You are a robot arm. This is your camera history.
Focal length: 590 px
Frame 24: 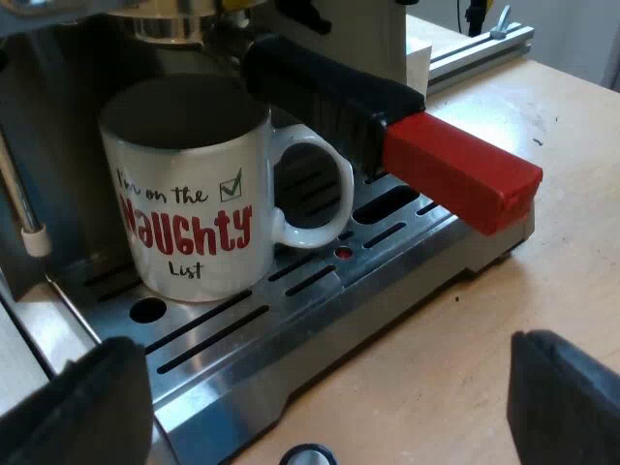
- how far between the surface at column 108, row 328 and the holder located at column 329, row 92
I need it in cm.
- about 17.8 centimetres
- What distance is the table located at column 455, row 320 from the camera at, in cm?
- about 38.4 centimetres
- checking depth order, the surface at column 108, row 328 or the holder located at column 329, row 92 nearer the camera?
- the holder located at column 329, row 92
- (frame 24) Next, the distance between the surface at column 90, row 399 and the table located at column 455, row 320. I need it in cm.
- about 31.8 centimetres
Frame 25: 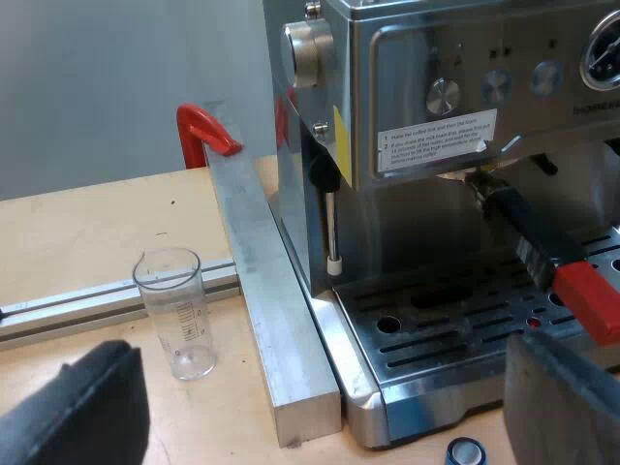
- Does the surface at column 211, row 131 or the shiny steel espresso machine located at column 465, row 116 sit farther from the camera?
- the surface at column 211, row 131
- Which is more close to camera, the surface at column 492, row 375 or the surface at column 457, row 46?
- the surface at column 457, row 46
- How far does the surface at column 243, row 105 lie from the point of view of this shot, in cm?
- about 94.2 centimetres
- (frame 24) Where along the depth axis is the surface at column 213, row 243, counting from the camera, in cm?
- about 29.1 centimetres
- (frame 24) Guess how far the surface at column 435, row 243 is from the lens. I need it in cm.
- about 36.1 centimetres
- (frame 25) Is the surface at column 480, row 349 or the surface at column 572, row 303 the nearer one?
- the surface at column 572, row 303
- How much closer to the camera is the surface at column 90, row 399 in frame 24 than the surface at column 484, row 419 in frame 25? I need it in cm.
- 37.4 centimetres
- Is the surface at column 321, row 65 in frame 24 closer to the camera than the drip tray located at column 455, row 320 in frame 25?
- yes
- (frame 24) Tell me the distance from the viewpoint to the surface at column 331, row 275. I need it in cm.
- about 33.3 centimetres
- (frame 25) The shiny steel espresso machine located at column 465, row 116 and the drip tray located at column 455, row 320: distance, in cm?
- about 20.8 centimetres
